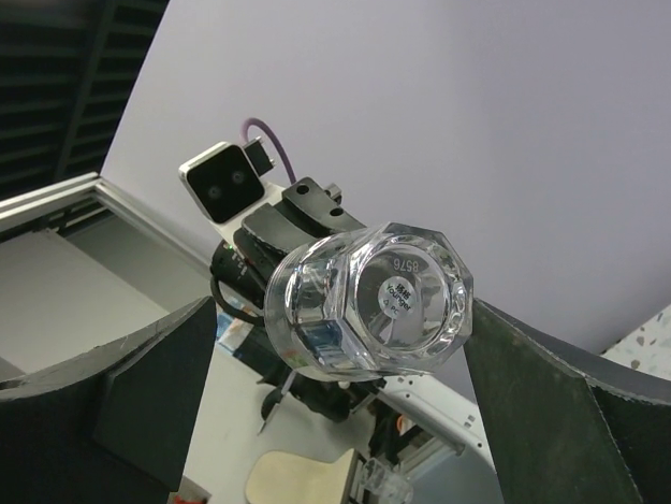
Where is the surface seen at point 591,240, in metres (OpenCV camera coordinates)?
(0.411, -0.019, 0.668)

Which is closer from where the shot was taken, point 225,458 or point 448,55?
point 448,55

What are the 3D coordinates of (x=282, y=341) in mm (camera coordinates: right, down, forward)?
(-20, 35, 164)

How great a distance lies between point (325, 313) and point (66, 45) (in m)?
2.62

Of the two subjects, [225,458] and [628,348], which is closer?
[628,348]

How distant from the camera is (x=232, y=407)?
2.69m

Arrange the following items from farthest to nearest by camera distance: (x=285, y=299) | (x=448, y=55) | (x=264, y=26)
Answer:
1. (x=264, y=26)
2. (x=448, y=55)
3. (x=285, y=299)

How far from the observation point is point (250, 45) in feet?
2.18

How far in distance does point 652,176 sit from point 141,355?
74.0 centimetres

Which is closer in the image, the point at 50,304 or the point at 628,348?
the point at 628,348

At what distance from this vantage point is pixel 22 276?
2573mm

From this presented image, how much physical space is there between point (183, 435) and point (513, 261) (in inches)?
27.10

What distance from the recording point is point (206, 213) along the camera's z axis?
10.81 inches

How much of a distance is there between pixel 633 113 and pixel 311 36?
0.48 metres

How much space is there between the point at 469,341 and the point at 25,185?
2967 millimetres

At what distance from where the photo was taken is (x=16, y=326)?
2.34 m

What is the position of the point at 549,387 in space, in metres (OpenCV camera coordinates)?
(0.044, 0.028, 0.085)

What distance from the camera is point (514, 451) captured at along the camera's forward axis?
0.334 ft

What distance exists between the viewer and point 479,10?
57.8cm

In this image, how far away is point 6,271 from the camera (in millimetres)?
2557

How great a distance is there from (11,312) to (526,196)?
2783 mm

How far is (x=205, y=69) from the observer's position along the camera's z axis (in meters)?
0.69

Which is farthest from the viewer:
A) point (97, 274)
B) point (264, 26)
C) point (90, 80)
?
point (97, 274)
